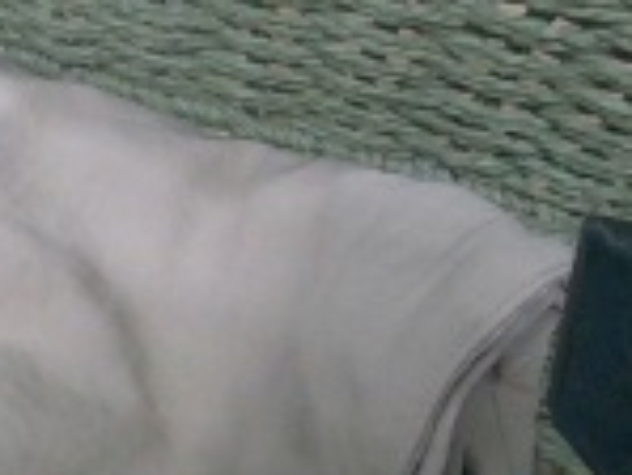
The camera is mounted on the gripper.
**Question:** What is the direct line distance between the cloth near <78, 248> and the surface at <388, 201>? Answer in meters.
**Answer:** 0.065 meters

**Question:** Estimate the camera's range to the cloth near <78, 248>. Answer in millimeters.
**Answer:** 194 millimeters

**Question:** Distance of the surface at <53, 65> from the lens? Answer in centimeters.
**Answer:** 23.8 centimeters

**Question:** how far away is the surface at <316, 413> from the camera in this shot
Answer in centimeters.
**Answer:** 14.8 centimeters

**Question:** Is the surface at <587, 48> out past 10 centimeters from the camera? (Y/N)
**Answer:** Y

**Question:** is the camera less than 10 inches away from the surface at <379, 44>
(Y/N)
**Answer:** Y

